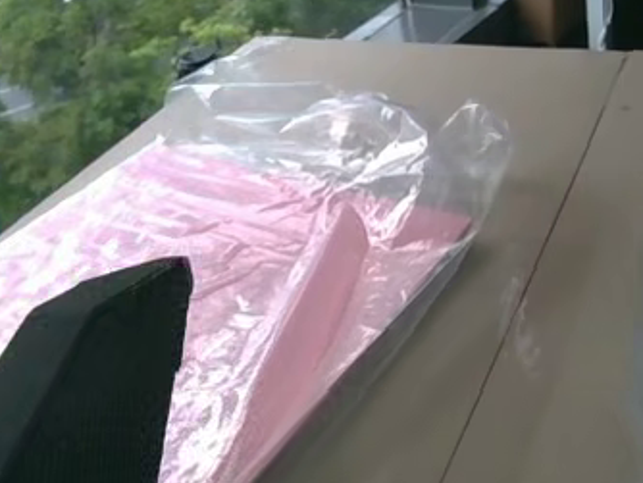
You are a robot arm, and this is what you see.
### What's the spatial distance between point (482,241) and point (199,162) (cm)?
22.5

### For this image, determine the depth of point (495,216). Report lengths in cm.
46.8

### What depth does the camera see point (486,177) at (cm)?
47.7

